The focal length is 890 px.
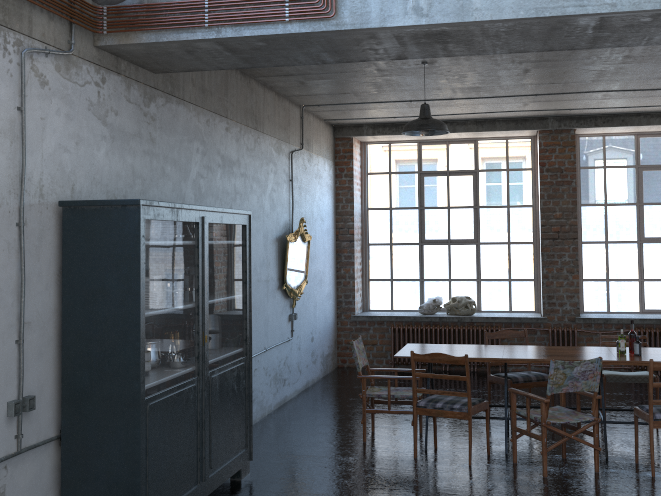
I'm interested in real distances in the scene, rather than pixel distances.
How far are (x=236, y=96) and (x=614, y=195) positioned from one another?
24.3 feet

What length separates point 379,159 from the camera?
1501cm

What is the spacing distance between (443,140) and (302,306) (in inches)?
168

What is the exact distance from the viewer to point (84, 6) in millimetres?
6083

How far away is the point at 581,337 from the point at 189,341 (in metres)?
8.61

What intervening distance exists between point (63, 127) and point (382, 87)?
566cm

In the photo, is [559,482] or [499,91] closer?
[559,482]

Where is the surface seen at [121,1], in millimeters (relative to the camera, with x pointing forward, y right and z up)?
(5951, -1429, 1685)

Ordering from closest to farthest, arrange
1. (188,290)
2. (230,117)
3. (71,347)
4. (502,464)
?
(71,347)
(188,290)
(502,464)
(230,117)

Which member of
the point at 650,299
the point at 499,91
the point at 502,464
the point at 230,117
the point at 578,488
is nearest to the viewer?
the point at 578,488

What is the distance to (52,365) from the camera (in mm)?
5704

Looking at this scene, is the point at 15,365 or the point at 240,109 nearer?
the point at 15,365

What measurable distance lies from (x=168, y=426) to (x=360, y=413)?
473cm

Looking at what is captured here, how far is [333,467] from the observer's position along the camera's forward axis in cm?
805

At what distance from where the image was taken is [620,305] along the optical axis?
14.2 meters

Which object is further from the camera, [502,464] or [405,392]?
[405,392]

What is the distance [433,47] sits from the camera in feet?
21.1

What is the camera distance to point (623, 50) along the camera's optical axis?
883 cm

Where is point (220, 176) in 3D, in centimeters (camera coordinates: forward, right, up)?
(888, -111, 72)

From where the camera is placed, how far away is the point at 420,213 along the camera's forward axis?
14866mm

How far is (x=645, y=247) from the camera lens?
46.4ft

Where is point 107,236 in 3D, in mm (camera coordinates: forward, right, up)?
(5628, -1420, 74)

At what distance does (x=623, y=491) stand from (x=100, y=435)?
13.7 ft
